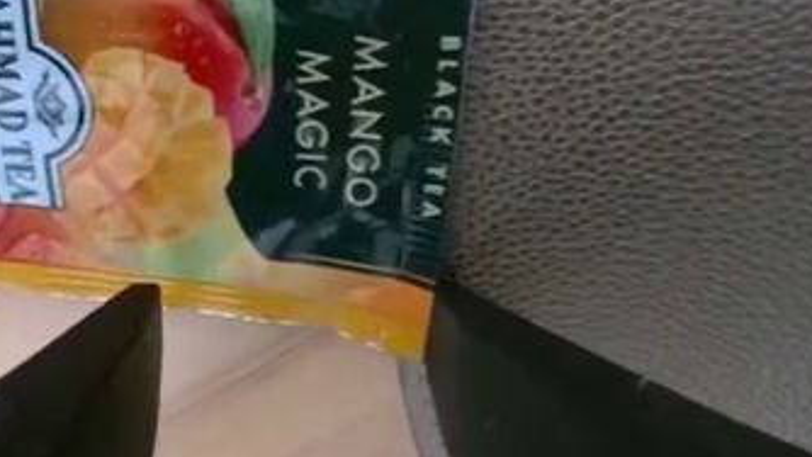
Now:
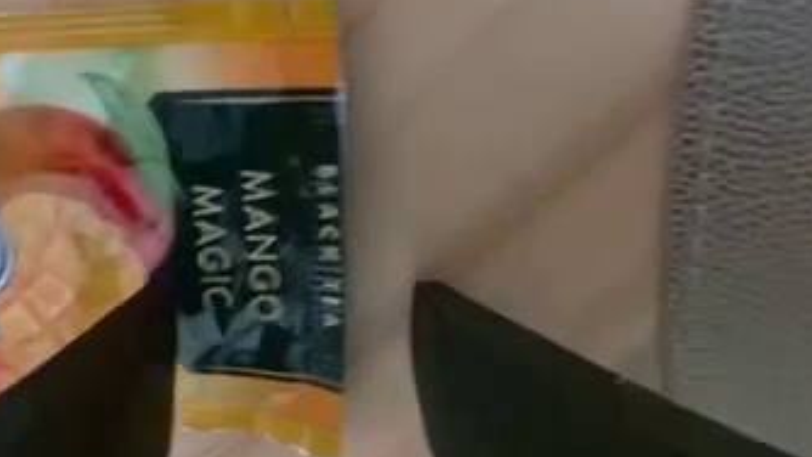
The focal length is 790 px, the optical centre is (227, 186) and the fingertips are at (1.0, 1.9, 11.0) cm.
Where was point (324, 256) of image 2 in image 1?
[435, 138]
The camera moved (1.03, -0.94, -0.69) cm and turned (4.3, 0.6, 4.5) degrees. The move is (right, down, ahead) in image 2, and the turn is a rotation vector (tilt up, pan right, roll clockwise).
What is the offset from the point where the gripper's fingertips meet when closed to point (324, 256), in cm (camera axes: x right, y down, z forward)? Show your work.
Same point in image 1: (435, 138)
Lens distortion: small
Without the rotation = (435, 138) rotated by (-4.3, -0.6, -4.5) degrees = (424, 182)
Shift in x = 424 − 324 = 100 px
Pixels from centre = 424 − 227 = 197 px
Depth = (focal length × move right − pixels from centre × move ahead) / shift = (790 × 1.03 − 197 × (-0.69)) / 100 = (813.7 − (-135.93)) / 100 = 949.63 / 100 = 9.5 cm
Right of the camera = (x − centre x) × depth / focal length = (324 − 227) × 9.5 / 790 = 1.2 cm
Down from the camera = (y − centre y) × depth / focal length = (256 − 186) × 9.5 / 790 = 0.8 cm
From the fingertips = (right, down, depth) − fingertips = (1.2, 0.8, 9.5) − (1.0, 1.9, 11.0) = (0.2, -1.1, -1.5) cm
Between the fingers? maybe
